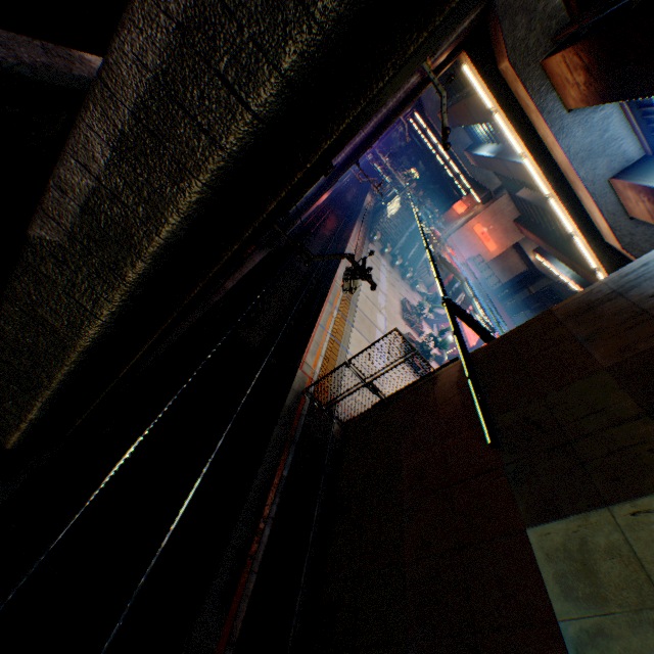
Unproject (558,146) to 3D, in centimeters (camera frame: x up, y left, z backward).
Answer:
(729, -935, -1321)

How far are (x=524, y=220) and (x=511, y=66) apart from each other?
34.0 meters

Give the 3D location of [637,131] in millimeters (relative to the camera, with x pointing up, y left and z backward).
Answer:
(7340, -11633, -12266)

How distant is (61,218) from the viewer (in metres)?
3.57

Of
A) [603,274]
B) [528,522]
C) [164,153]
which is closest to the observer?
[164,153]

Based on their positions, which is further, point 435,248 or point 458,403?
point 435,248

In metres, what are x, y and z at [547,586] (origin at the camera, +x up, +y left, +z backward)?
(-4.57, -3.89, -5.77)

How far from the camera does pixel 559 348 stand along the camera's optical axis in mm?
9180

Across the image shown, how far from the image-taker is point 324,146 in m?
3.51

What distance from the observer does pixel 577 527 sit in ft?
19.8

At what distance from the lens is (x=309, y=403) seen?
44.8 ft

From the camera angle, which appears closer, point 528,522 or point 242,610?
point 528,522

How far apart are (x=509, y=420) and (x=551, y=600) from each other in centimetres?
393

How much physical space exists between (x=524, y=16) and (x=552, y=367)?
1237 cm

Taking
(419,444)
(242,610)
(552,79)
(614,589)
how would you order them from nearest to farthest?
1. (614,589)
2. (242,610)
3. (419,444)
4. (552,79)

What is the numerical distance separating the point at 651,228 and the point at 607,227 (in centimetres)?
169

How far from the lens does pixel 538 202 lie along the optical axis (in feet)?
111

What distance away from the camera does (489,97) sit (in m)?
14.1

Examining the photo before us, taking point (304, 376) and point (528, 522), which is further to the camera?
point (304, 376)

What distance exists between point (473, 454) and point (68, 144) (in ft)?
32.7

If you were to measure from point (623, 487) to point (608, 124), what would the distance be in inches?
542

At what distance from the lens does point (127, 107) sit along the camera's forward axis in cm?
291

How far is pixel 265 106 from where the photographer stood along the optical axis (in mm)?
2760
